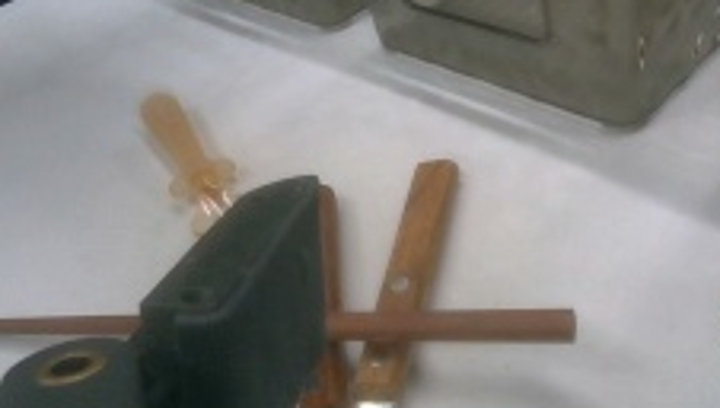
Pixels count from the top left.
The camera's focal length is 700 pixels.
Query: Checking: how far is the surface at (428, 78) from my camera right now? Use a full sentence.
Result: The camera is separated from the surface at (428, 78) by 315 mm.
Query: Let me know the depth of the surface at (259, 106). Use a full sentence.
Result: From the viewpoint of this photo, the surface at (259, 106) is 339 mm away.
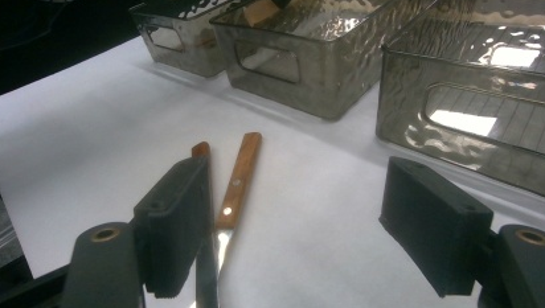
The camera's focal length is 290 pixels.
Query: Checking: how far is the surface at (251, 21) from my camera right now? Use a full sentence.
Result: The camera is separated from the surface at (251, 21) by 337 mm.
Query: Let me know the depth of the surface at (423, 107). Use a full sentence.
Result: From the viewpoint of this photo, the surface at (423, 107) is 192 mm away.
